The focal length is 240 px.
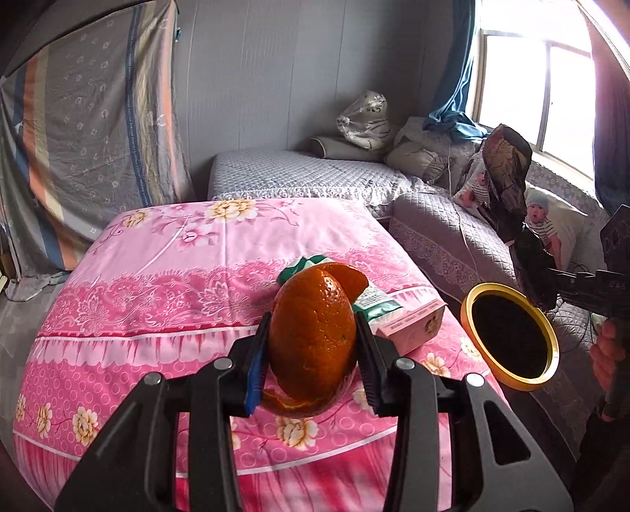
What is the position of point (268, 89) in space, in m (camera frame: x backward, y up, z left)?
(-1.512, 1.272, 0.357)

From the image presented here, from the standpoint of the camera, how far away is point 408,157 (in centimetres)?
161.4

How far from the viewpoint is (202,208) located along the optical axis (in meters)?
0.55

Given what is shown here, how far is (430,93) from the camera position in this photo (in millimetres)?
1793

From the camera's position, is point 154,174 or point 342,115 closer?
point 154,174

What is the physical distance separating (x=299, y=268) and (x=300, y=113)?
181.7cm

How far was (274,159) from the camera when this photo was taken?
61.87 inches

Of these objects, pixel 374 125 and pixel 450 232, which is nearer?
pixel 450 232

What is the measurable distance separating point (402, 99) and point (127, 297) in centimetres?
253.3

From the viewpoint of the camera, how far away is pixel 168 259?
382mm

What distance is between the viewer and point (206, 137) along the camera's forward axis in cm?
154.5

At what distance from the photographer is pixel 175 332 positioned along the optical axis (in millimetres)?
266

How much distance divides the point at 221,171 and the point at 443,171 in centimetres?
144.2

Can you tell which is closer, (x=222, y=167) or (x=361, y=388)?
(x=361, y=388)

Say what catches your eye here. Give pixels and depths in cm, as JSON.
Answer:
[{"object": "bed", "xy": [158, 284], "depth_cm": 32.8}]

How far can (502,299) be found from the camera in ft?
1.44

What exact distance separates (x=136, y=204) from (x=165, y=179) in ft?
0.80

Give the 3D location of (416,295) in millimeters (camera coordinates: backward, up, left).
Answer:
(-356, -63, -160)
